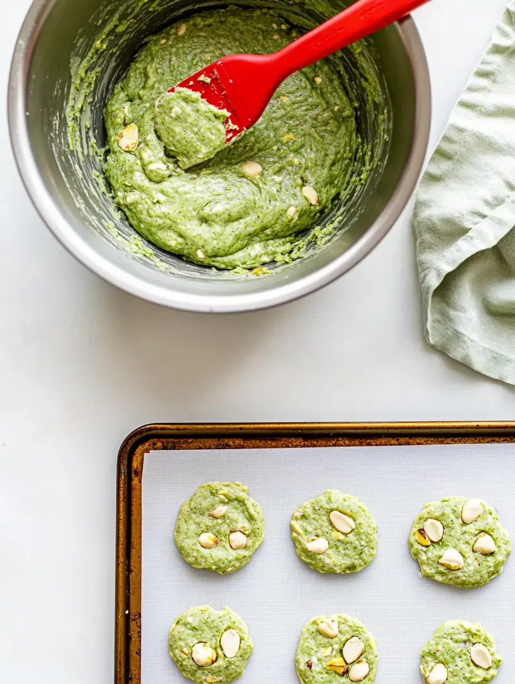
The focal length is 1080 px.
**What's the depth to point x=2, y=515?
A. 0.635 meters B. 0.981 meters C. 0.411 meters**
A

**How far away does the bowl rim @ x=185, y=297 sit from the point where this was shot?
A. 2.064 meters B. 1.061 meters C. 0.545 meters**
C

**the depth at the green cookie dough round @ x=459, y=542?
A. 1.202 meters B. 0.636 meters**
B

**What depth does the camera see point x=257, y=504 at?
A. 0.357 meters B. 0.634 meters C. 2.002 meters D. 1.127 meters**
B

**How do point x=26, y=97 and point x=30, y=434 compare, which is closer to the camera?
A. point x=30, y=434 B. point x=26, y=97**
B

